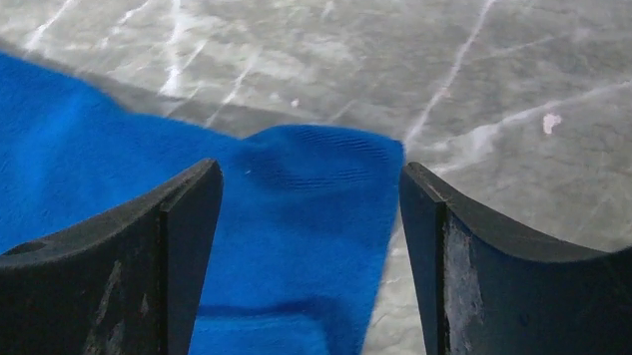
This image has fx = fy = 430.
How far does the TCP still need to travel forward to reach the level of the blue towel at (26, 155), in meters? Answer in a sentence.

For the fingertips to be even with the blue towel at (26, 155), the arm must advance 0.026 m.

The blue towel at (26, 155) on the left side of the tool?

Yes

